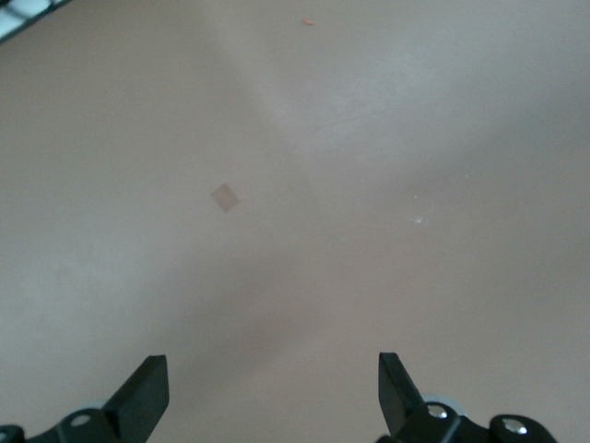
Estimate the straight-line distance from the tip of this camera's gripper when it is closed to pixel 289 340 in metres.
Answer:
0.317

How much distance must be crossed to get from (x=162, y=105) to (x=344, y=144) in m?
0.225

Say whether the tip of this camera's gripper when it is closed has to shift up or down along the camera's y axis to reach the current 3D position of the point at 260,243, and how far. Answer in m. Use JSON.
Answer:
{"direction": "up", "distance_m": 0.040}

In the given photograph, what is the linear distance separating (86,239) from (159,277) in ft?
0.329

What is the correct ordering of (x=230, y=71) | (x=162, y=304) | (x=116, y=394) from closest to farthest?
1. (x=116, y=394)
2. (x=230, y=71)
3. (x=162, y=304)

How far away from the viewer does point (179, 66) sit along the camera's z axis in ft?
1.388

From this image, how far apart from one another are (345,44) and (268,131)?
139 millimetres

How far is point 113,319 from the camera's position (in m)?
0.455

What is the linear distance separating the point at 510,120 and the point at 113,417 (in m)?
0.508

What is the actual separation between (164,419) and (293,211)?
0.327 metres

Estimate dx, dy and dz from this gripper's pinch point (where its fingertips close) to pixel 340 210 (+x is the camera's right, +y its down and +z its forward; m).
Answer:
(0.064, -0.081, 0.288)

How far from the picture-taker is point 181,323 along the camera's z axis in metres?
0.459

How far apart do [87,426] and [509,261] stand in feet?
1.649

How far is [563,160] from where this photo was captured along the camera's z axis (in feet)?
1.502

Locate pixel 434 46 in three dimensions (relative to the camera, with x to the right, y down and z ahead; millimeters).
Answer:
(168, -219, 434)

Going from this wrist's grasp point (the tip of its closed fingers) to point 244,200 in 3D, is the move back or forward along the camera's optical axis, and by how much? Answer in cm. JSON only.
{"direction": "forward", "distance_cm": 28.1}

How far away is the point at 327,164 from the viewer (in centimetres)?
44.5

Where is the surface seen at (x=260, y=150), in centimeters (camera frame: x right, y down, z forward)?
(-4.6, -9.2, 43.9)

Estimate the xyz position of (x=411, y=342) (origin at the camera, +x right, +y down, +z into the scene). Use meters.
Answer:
(0.152, 0.157, 0.477)

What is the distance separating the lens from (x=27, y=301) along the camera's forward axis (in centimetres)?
44.6

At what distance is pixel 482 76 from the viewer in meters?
0.441

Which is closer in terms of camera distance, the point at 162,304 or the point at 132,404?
the point at 132,404

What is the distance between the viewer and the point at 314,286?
1.514 ft

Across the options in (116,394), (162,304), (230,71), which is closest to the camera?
(116,394)

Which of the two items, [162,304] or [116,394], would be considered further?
[162,304]

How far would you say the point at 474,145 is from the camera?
45.0 cm

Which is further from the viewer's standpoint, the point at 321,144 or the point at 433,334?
the point at 433,334
